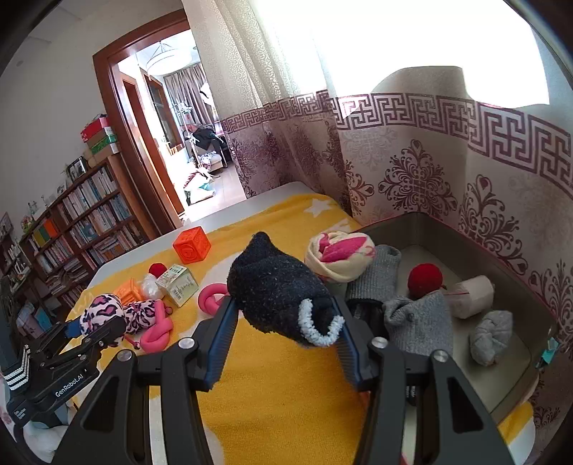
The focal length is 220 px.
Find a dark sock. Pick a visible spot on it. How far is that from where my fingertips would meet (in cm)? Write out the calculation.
Where the fingertips would meet: pixel (284, 305), depth ≈ 12.9 cm
Dark sock: pixel (276, 286), depth ≈ 10.6 cm
Forward = object depth - fingertip depth = 10.6 - 12.9 = -2.3 cm
Right of the fingertips ≈ -0.4 cm
Down from the fingertips ≈ -1.6 cm
Distance = √(forward² + right² + down²) = √((-2.3)² + (-0.4)² + (-1.6)²) = 2.8 cm
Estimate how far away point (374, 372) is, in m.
0.064
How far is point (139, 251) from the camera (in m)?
0.588
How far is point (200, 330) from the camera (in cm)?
8.8
